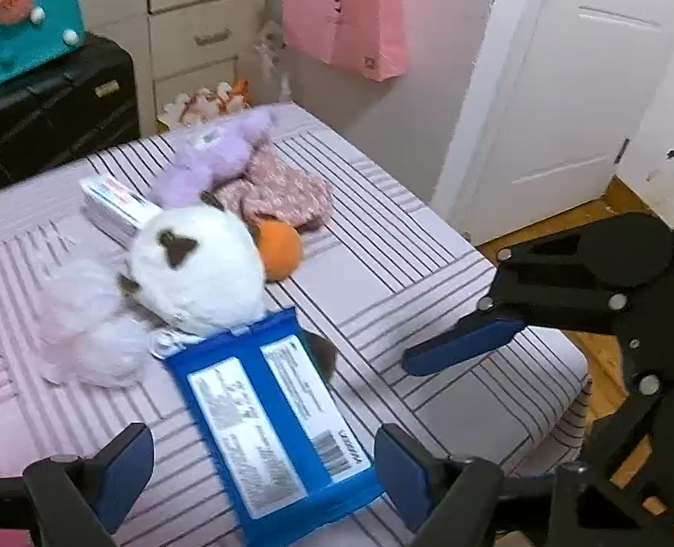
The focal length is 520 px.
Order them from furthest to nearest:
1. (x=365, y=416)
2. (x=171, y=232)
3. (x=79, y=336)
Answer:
(x=365, y=416), (x=171, y=232), (x=79, y=336)

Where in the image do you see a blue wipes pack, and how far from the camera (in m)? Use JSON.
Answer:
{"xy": [277, 433], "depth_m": 0.261}

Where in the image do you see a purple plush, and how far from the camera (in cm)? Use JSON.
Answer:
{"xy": [219, 157], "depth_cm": 36.2}

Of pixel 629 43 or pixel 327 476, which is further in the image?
pixel 629 43

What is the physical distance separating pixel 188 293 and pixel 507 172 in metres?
1.110

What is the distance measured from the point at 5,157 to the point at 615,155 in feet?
5.736

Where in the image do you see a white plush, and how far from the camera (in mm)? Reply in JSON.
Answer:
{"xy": [195, 271], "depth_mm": 276}

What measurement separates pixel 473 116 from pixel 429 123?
0.097m

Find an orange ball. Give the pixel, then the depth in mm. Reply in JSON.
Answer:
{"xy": [279, 247], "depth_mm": 337}

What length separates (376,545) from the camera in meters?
0.244

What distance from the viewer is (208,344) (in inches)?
11.49

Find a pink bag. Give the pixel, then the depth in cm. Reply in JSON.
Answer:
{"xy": [343, 9], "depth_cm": 97.9}

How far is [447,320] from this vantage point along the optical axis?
36.3 cm

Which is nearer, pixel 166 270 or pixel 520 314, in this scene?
pixel 520 314

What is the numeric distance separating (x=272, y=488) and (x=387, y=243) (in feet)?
0.733

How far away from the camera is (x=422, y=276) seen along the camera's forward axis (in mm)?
388

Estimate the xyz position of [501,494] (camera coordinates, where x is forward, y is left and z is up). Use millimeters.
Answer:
(93, -34, -43)

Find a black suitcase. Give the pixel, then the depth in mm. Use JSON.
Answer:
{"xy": [53, 102], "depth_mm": 779}

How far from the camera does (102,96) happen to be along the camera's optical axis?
0.854 metres

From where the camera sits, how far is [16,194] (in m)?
0.375

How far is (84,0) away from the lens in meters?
0.893

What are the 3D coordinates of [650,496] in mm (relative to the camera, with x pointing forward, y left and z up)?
(133, -105, -68)

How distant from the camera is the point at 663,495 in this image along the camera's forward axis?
0.420 ft
